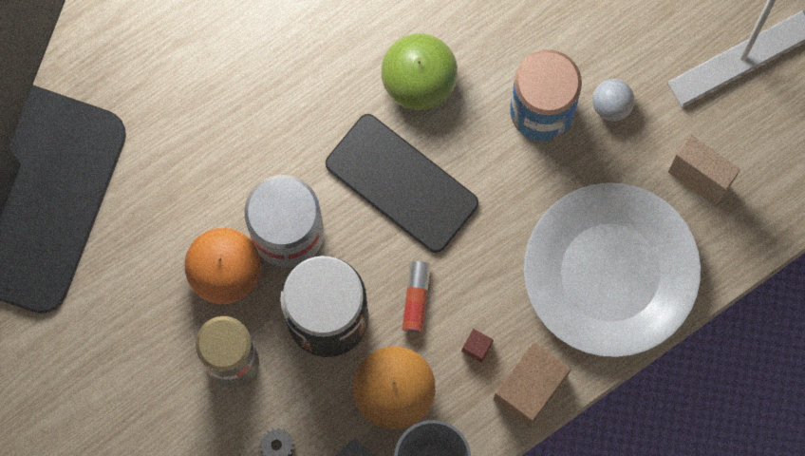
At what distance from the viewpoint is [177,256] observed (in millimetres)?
2494

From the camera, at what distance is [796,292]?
10.583 ft

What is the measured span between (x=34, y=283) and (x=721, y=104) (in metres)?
0.723

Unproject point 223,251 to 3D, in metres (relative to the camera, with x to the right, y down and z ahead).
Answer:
(-0.176, 0.023, 2.424)

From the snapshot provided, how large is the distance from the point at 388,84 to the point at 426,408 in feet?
1.083

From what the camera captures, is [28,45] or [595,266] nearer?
[28,45]

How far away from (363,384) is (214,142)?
1.009 feet

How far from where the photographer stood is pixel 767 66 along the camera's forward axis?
99.56 inches

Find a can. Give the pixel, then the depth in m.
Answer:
(227, 351), 2.339 m

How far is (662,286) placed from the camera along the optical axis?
2480mm

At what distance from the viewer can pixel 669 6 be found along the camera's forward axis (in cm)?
254.2

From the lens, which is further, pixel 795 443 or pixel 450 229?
pixel 795 443

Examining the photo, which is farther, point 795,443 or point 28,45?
point 795,443

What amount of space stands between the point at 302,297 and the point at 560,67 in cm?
34.0

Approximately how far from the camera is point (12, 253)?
8.153 ft

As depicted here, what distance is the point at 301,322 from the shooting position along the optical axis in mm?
2342

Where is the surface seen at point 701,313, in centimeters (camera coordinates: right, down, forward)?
(30.1, 8.6, 248.0)

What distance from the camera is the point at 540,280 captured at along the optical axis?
2471 millimetres
